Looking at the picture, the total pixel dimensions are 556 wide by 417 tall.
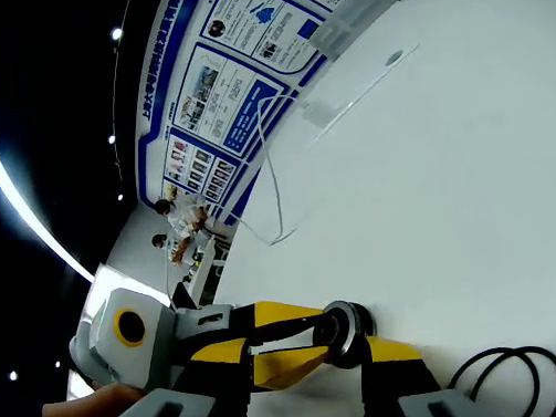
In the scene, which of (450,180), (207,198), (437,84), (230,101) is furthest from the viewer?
(207,198)

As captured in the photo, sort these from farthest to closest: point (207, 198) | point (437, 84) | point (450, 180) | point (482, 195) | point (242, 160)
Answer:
point (207, 198), point (242, 160), point (437, 84), point (450, 180), point (482, 195)

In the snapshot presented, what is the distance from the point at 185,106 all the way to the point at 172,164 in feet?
3.365

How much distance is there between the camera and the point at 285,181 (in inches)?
19.41

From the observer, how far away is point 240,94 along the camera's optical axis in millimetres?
2165

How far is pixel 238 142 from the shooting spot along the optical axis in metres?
2.663

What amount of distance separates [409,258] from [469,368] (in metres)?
0.076

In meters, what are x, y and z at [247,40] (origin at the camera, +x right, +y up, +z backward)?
(-0.323, 1.505, -1.687)

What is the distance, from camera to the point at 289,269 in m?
0.272

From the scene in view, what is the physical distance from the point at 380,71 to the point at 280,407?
17.88 inches

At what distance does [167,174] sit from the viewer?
10.888ft

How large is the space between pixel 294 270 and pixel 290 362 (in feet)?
0.488

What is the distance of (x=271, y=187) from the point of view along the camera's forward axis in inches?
23.19

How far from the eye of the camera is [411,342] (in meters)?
0.089

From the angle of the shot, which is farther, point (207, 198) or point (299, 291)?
point (207, 198)

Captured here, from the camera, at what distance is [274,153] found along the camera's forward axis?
83.4cm

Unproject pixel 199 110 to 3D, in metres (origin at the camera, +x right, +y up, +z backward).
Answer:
(-0.898, 1.109, -2.366)

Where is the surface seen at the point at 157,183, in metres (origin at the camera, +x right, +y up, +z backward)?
(-2.016, 0.457, -3.529)

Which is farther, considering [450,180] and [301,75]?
[301,75]

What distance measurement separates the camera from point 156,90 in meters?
2.194

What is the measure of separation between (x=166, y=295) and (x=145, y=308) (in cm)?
445.2

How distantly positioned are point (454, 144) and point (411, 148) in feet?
0.147
